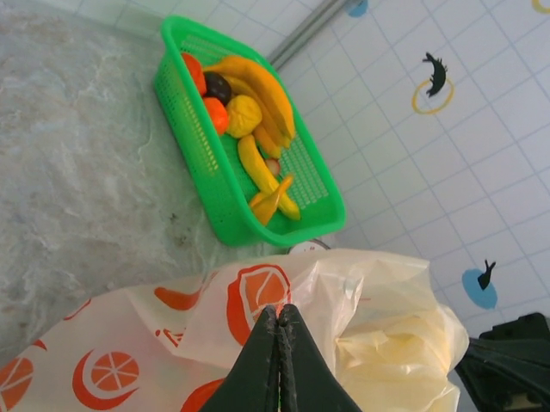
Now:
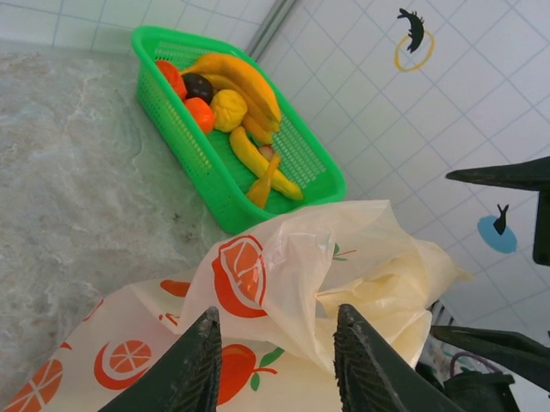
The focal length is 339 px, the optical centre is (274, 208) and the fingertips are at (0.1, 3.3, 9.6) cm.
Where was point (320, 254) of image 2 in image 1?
[346, 299]
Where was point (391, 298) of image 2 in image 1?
[418, 364]
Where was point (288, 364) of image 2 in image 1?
out of view
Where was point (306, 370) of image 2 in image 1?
out of view
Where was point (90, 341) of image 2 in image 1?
[70, 344]
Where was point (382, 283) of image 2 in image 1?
[402, 342]
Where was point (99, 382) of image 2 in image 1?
[77, 396]
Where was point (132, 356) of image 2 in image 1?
[118, 371]
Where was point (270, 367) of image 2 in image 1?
out of view
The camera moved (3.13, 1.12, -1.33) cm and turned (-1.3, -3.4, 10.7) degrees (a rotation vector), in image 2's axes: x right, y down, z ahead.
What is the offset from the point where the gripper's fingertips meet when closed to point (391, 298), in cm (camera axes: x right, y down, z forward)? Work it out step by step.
Same point in image 1: (418, 364)
Lens distortion: small
Corrected for the turn = (418, 364) rotated by (1.3, 3.4, -10.7) degrees = (467, 328)
Shift in x = 467 - 391 = 76 px
Pixels from centre = 467 - 274 = 193 px
Depth = (focal length × move right - pixels from centre × move ahead) / shift = (339 × 3.13 - 193 × (-1.33)) / 76 = (1061.07 - (-256.69)) / 76 = 1317.76 / 76 = 17.3 cm
Right of the camera = (x - centre x) × depth / focal length = (391 - 274) × 17.3 / 339 = 6.0 cm
Down from the camera = (y - centre y) × depth / focal length = (298 - 208) × 17.3 / 339 = 4.6 cm
Offset = (right, down, depth) - fingertips = (6.0, 4.6, 17.3) - (0.1, 3.3, 9.6) = (5.9, 1.3, 7.7) cm
Would closing now pinch that exact spot? no
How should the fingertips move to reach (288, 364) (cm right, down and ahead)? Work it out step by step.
Same point in image 1: out of view, so can't triangulate
Depth ≈ 17.6 cm
Right of the camera = (x - centre x) × depth / focal length = (288 - 274) × 17.6 / 339 = 0.7 cm
Down from the camera = (y - centre y) × depth / focal length = (364 - 208) × 17.6 / 339 = 8.1 cm
Offset = (right, down, depth) - fingertips = (0.7, 8.1, 17.6) - (0.1, 3.3, 9.6) = (0.6, 4.8, 8.0) cm
Would closing now pinch that exact spot? no
